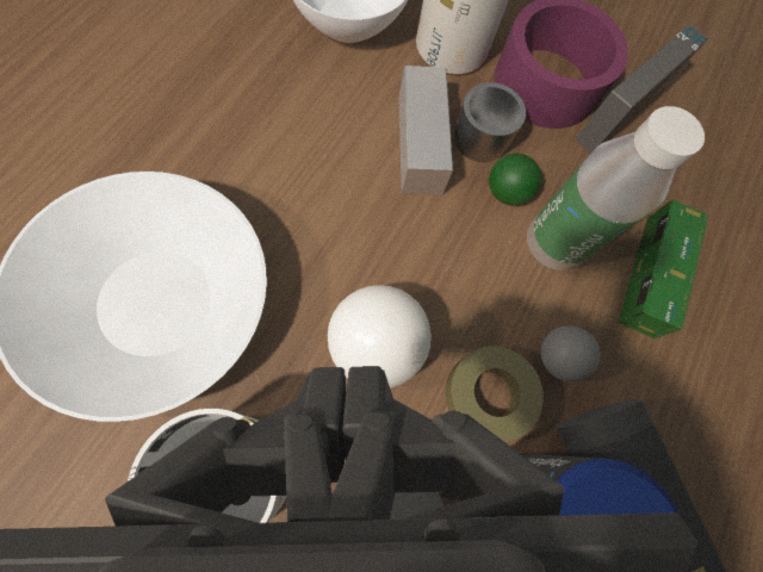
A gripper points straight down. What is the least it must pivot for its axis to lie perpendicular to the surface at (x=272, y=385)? 0°.
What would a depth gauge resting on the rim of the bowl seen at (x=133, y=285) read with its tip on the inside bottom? 1.4 inches.
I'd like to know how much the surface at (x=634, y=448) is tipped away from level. 6°.
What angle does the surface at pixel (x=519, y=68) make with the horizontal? 89°.
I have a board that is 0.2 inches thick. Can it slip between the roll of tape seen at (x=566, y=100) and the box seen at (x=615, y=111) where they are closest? Yes.
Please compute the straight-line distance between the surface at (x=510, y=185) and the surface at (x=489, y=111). 3.3 inches.
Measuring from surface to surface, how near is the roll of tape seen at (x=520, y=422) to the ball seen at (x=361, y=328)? 1.0 inches.
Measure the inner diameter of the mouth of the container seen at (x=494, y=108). 1.6 inches.
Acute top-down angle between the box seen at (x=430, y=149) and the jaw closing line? 89°.
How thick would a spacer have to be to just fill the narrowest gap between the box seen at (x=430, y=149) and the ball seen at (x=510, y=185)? 1.3 inches.
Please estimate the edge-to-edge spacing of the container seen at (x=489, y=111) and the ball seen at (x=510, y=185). 0.4 inches.
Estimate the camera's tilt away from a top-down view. 19°.
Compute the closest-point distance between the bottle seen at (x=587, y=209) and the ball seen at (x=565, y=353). 2.0 inches.
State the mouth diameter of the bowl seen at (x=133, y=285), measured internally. 6.3 inches.
